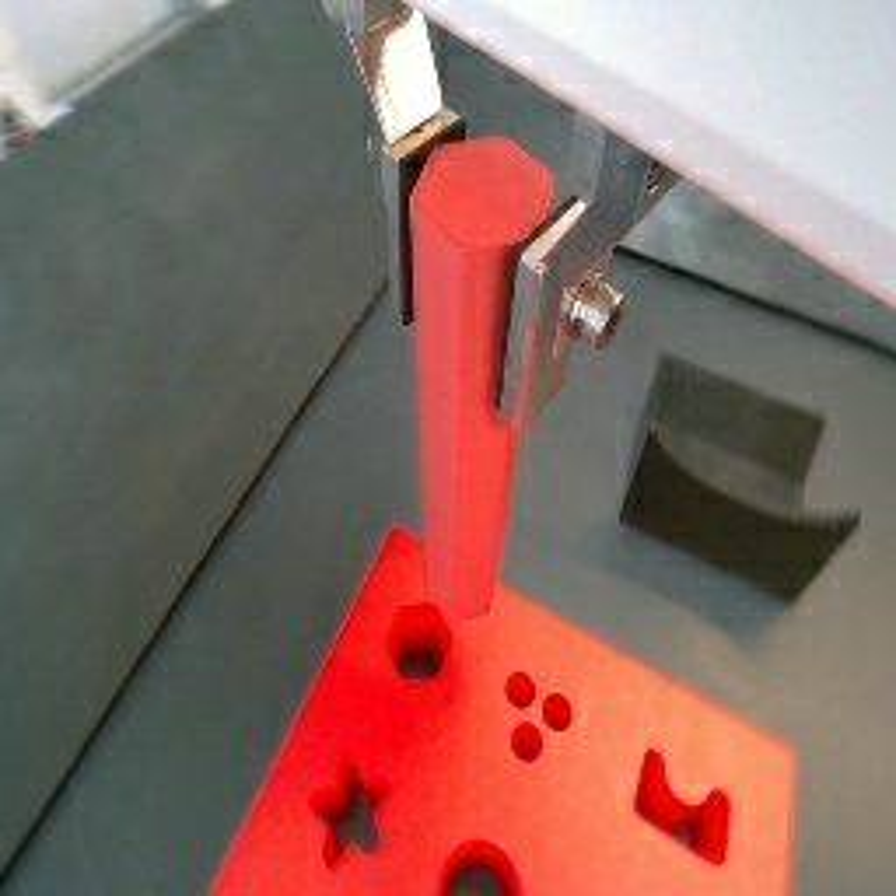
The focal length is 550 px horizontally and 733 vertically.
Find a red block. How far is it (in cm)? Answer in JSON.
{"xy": [474, 204], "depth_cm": 11.6}
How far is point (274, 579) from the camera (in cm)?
37.0
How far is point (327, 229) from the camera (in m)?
0.463
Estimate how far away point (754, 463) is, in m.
0.411
